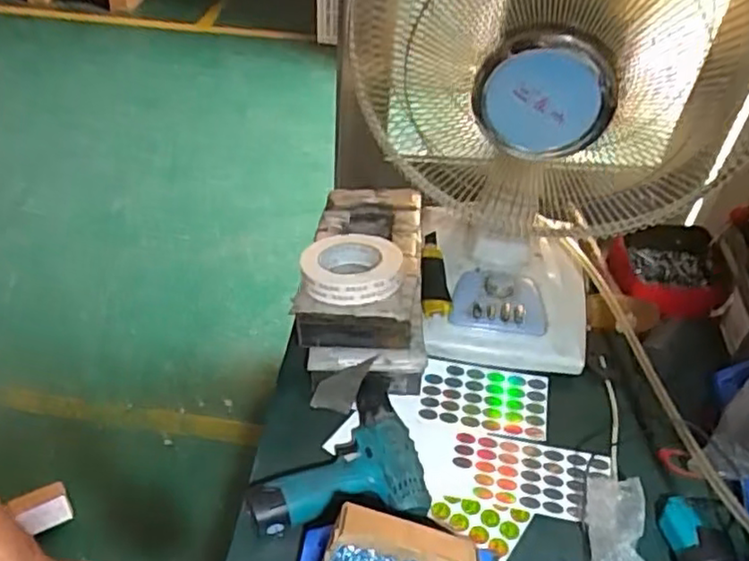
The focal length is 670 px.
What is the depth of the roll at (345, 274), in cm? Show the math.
Endpoints: (299, 269), (402, 269)
True span: about 12.9 cm
Span in pixels = 402 - 299 = 103 px
Distance = focal length * true span / span in pixels = 670 * 12.9 / 103 = 83.9 cm
